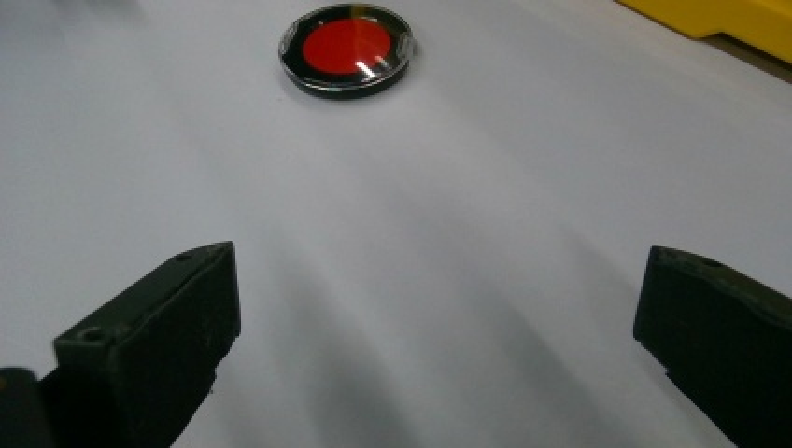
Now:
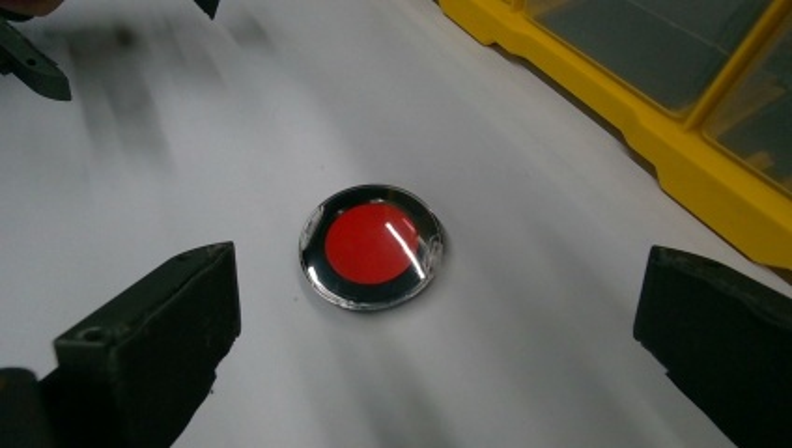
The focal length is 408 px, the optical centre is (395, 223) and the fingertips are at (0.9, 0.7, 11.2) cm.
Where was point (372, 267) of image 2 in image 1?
[348, 61]
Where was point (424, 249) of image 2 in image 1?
[396, 44]
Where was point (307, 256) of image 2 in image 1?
[286, 59]
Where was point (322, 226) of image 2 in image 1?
[298, 37]
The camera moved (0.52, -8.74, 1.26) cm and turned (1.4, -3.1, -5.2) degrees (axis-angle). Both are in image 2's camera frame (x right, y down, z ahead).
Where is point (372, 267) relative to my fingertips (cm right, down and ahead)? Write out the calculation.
Same point in image 1: (348, 61)
Lens distortion: small
With the camera's turn undone = (348, 61) rotated by (-1.4, 3.1, 5.2) degrees = (385, 70)
Disparity in y = 70 - 267 = -197 px
Pixels from centre = 70 - 223 = -153 px
Depth = (focal length * move down - pixels from centre * move ahead) / disparity = (408 * (-8.74) - (-153) * 1.26) / (-197) = (-3565.92 - (-192.78)) / (-197) = -3373.14 / (-197) = 17.1 cm
Right of the camera = (x - centre x) * depth / focal length = (372 - 395) * 17.1 / 408 = -1.0 cm
Down from the camera = (y - centre y) * depth / focal length = (267 - 223) * 17.1 / 408 = 1.8 cm
From the fingertips = (right, down, depth) - fingertips = (-1.0, 1.8, 17.1) - (0.9, 0.7, 11.2) = (-1.9, 1.1, 5.9) cm
Would the fingertips close on that exact spot? no
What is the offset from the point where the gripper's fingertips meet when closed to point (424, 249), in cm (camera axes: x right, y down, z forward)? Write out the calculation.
Same point in image 1: (396, 44)
Lens distortion: small
With the camera's turn undone = (396, 44) rotated by (-1.4, 3.1, 5.2) degrees = (434, 57)
Disparity in y = 57 - 249 = -192 px
Pixels from centre = 57 - 223 = -166 px
Depth = (focal length * move down - pixels from centre * move ahead) / disparity = (408 * (-8.74) - (-166) * 1.26) / (-192) = (-3565.92 - (-209.16)) / (-192) = -3356.76 / (-192) = 17.5 cm
Right of the camera = (x - centre x) * depth / focal length = (424 - 395) * 17.5 / 408 = 1.2 cm
Down from the camera = (y - centre y) * depth / focal length = (249 - 223) * 17.5 / 408 = 1.1 cm
From the fingertips = (right, down, depth) - fingertips = (1.2, 1.1, 17.5) - (0.9, 0.7, 11.2) = (0.3, 0.4, 6.3) cm
Would the fingertips close on that exact spot? no
